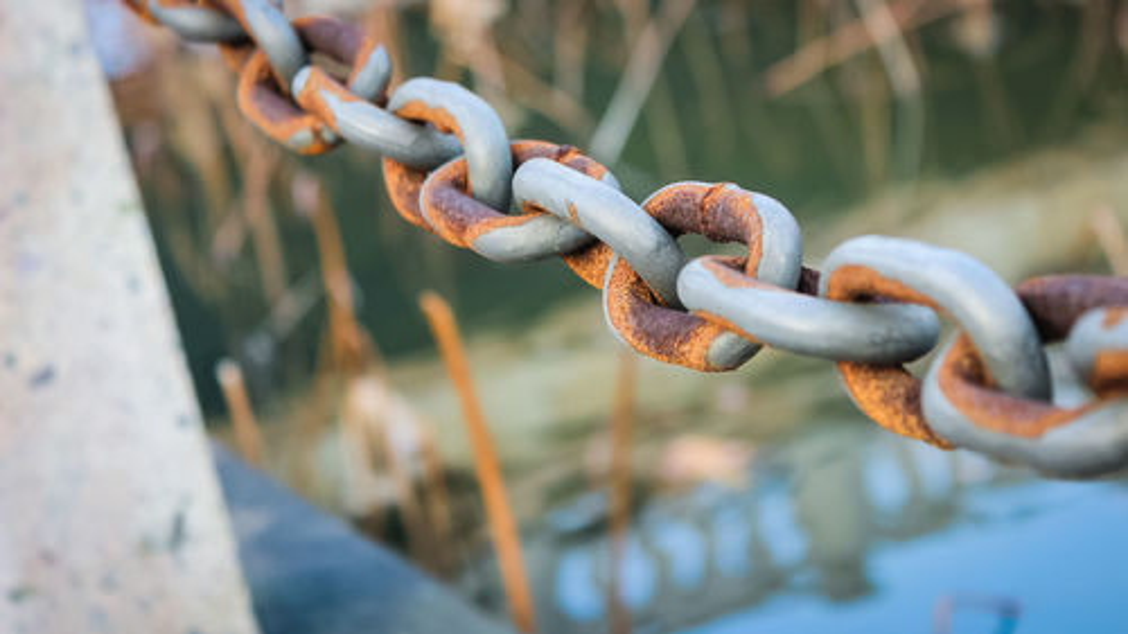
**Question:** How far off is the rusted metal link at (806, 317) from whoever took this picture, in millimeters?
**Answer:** 345 millimeters

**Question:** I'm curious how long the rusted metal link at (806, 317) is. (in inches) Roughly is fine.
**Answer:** 2 inches

